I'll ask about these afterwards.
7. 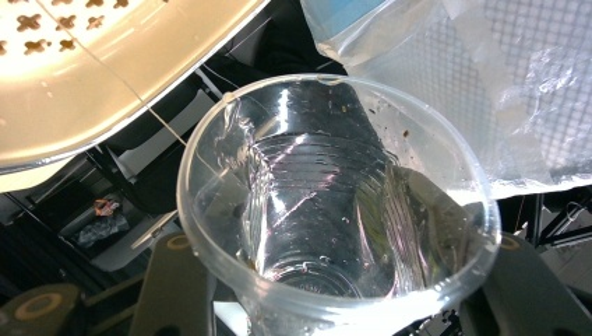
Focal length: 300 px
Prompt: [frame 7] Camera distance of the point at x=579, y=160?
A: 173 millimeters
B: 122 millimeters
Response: B

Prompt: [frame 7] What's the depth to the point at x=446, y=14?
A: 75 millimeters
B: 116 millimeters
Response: B

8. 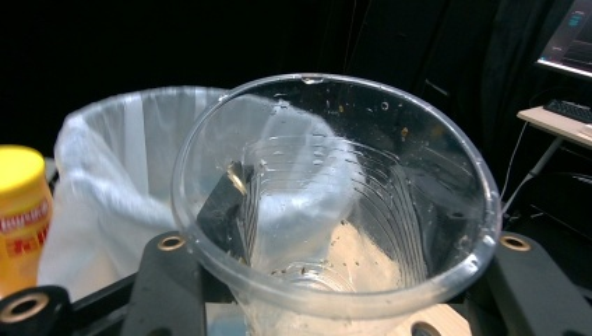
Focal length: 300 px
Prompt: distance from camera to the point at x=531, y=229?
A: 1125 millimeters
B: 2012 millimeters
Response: A

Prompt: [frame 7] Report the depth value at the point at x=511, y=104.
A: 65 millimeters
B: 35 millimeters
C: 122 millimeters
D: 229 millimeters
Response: C

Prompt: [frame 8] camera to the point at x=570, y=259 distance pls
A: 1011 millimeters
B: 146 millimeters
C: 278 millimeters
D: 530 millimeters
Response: A

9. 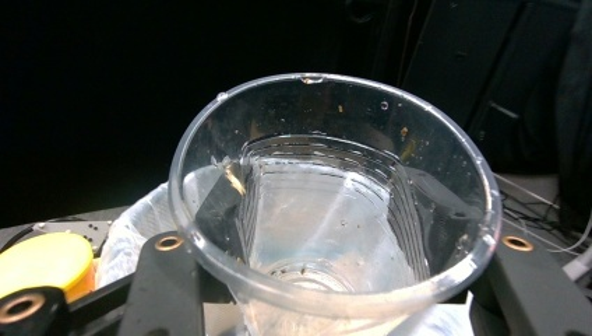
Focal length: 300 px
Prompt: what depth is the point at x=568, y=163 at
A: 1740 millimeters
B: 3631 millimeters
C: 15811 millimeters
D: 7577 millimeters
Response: A

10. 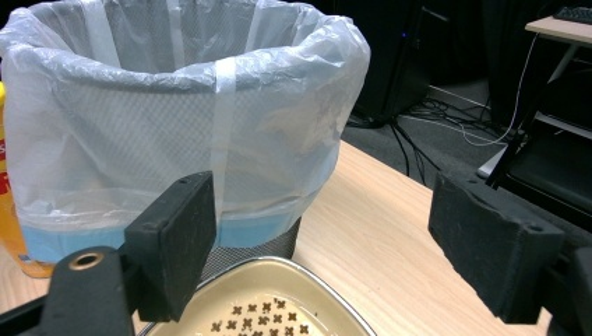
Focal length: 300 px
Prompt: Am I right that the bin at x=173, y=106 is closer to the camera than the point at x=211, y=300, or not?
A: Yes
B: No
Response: A

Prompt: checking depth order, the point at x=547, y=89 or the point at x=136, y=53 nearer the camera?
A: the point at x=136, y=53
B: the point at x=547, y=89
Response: A

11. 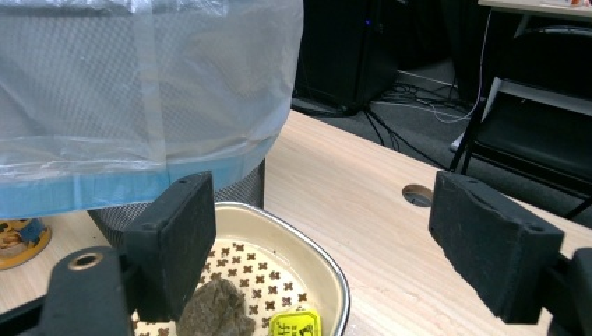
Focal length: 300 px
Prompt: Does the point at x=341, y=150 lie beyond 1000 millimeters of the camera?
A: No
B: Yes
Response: A

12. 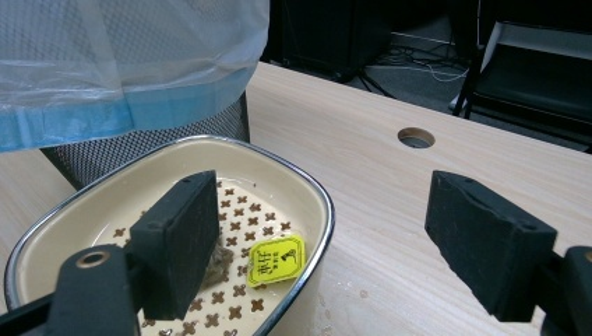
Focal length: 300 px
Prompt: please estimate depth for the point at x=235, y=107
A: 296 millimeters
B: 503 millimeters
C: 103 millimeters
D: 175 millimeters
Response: A

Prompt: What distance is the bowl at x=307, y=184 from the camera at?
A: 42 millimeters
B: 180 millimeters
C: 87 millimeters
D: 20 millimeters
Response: B

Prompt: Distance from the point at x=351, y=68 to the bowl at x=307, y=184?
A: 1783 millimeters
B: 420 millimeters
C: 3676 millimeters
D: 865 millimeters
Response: A

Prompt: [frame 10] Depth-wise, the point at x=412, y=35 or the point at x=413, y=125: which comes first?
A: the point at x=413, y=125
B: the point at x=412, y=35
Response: B

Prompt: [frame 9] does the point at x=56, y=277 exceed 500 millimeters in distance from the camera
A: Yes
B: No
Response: B

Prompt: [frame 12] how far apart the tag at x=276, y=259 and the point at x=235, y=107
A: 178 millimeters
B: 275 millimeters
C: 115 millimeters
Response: A

